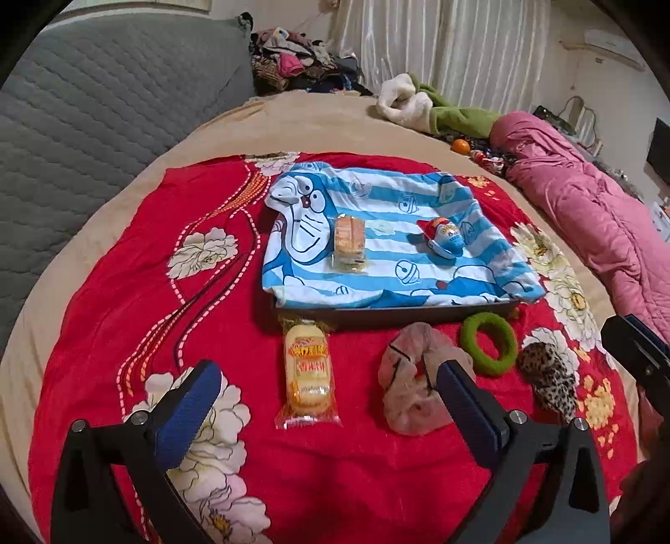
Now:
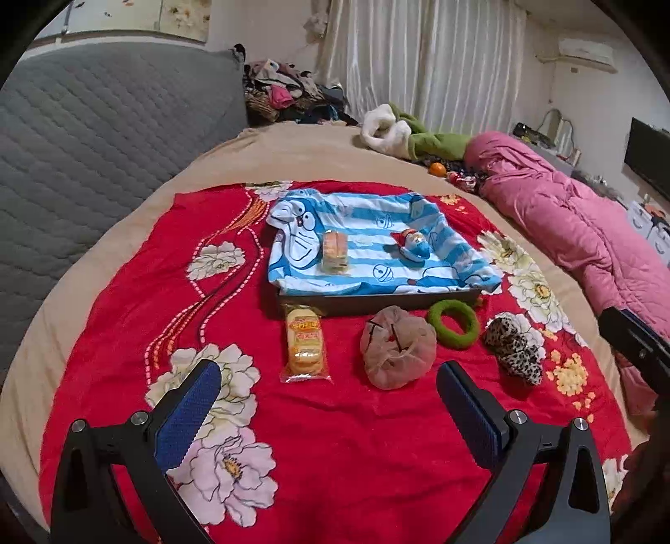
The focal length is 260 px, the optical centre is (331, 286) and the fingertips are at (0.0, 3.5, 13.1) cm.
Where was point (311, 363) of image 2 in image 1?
[315, 404]
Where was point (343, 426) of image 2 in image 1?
[352, 480]
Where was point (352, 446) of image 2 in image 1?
[362, 505]
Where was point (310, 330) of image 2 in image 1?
[315, 358]
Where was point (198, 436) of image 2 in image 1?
[180, 484]
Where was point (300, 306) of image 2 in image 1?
[302, 321]
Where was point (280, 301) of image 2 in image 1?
[277, 314]
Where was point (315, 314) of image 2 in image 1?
[321, 333]
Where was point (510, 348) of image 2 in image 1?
[549, 380]
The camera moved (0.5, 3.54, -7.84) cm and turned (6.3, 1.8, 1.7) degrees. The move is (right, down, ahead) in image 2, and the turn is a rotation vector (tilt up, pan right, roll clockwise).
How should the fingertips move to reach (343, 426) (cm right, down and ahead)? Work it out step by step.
Match in image 1: (352, 480)
Lens distortion: too large to triangulate
Estimated depth ≈ 22.0 cm
Right of the camera ≈ 1.1 cm
Down from the camera ≈ 13.2 cm
From the fingertips = (right, down, depth) - fingertips = (1.1, 13.2, 22.0) - (0.0, 3.5, 13.1) = (1.1, 9.7, 8.9) cm
Between the fingers? no
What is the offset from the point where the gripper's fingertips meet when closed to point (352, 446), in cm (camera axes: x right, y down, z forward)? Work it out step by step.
Match in image 1: (362, 505)
Lens distortion: too large to triangulate
Estimated depth ≈ 20.3 cm
Right of the camera ≈ 1.9 cm
Down from the camera ≈ 14.5 cm
From the fingertips = (right, down, depth) - fingertips = (1.9, 14.5, 20.3) - (0.0, 3.5, 13.1) = (1.9, 11.0, 7.2) cm
Between the fingers? no
